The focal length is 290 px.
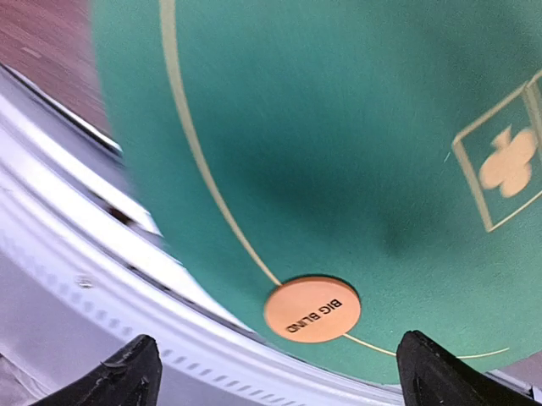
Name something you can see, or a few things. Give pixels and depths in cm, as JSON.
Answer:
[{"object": "orange disc", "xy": [312, 309], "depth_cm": 13.6}]

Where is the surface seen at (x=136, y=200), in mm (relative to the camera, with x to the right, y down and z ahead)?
(-62, 0, 120)

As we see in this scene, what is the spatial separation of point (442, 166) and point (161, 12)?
120 mm

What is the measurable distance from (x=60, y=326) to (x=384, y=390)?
27.6 cm

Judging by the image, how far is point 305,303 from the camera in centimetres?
13.5

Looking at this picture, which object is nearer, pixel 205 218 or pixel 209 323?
pixel 205 218

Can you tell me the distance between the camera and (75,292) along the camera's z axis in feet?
0.51

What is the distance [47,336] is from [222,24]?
11.80 inches

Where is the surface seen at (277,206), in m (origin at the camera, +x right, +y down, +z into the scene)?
(0.001, 0.002, 0.113)

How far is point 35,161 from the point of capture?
0.375 feet

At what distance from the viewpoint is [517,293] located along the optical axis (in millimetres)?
129

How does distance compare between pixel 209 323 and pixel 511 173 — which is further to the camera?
pixel 209 323

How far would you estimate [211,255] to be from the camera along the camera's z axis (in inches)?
5.05

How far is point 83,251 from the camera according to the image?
13.8 cm

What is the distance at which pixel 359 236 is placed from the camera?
4.61 inches

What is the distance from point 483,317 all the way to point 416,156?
0.421 feet

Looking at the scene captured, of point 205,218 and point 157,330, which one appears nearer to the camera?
point 205,218

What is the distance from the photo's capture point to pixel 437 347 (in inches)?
2.90
